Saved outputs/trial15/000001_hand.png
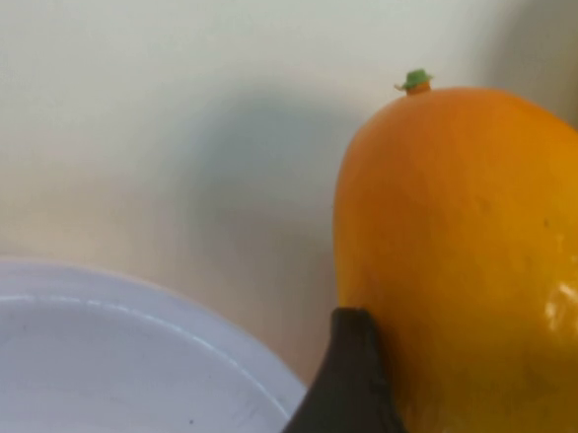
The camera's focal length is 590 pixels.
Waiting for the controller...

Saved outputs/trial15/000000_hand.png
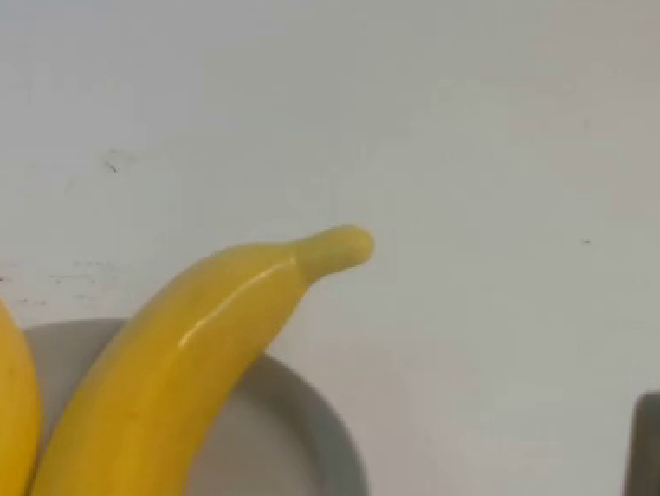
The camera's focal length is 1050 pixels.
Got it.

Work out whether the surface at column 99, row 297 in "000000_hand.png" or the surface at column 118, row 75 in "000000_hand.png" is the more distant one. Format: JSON {"result": "surface at column 118, row 75 in \"000000_hand.png\""}
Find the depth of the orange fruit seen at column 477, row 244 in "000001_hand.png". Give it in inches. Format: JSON {"result_in": 3.6}
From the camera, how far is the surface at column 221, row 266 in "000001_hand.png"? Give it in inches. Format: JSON {"result_in": 6.3}
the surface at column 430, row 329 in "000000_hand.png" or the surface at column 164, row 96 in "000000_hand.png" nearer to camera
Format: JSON {"result": "surface at column 430, row 329 in \"000000_hand.png\""}
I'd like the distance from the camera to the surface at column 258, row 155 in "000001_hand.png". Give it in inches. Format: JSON {"result_in": 6.3}
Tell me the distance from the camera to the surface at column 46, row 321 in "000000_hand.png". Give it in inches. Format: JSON {"result_in": 16.7}
